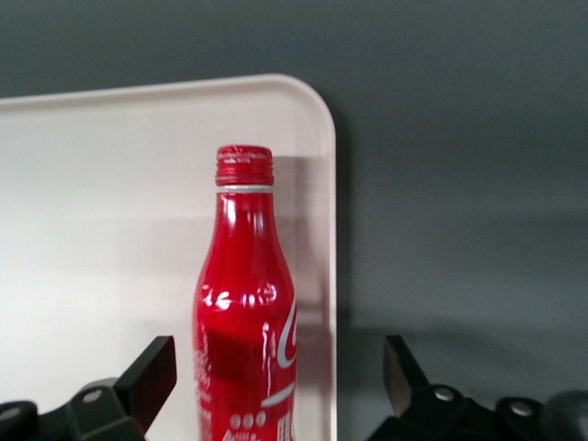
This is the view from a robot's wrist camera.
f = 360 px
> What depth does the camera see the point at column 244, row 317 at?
That's 15.4 cm.
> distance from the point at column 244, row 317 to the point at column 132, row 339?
Somewhere around 11.8 cm.
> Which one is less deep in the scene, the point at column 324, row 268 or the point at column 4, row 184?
That's the point at column 324, row 268.
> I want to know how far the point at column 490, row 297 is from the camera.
Somewhere near 18.5 cm.
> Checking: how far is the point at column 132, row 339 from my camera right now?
Close to 22.9 cm.
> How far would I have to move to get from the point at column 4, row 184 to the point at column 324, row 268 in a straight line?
approx 22.9 cm
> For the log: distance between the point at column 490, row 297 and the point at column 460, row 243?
That's roughly 3.2 cm.
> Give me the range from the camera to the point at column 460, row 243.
It's 18.7 cm away.
